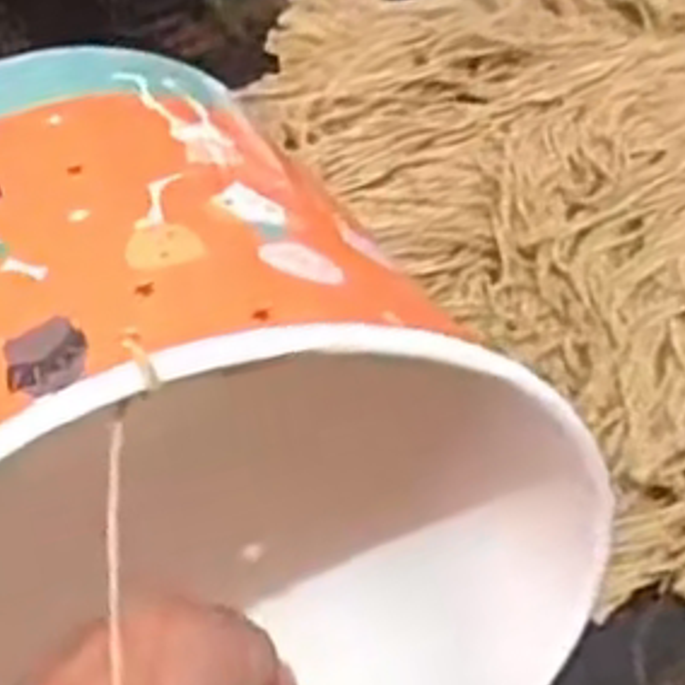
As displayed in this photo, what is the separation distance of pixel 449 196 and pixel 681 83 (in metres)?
0.09

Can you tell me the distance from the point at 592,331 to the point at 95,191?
0.22m

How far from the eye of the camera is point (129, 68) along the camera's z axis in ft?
1.08

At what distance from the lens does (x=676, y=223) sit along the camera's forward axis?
0.47 meters

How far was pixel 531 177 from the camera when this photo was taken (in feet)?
1.59

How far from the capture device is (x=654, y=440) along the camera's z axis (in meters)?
0.42

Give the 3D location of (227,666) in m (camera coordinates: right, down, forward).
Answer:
(-0.023, 0.063, 0.283)

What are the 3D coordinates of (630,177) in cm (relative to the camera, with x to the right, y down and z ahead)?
(9.5, -5.5, 48.3)

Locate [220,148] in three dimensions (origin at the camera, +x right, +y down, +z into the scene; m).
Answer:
(-0.026, -0.041, 0.302)

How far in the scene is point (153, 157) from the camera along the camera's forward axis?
28.9 centimetres

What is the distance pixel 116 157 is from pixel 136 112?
2.2 centimetres

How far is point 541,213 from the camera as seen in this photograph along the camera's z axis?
0.48 m

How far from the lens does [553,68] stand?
1.694 ft

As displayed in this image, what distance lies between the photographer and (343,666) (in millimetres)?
356

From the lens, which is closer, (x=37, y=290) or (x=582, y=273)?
(x=37, y=290)

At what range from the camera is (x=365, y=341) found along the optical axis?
0.769 feet

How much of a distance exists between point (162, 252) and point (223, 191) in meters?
0.03

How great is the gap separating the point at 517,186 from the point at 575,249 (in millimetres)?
31

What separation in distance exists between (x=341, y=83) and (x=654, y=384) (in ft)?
0.53
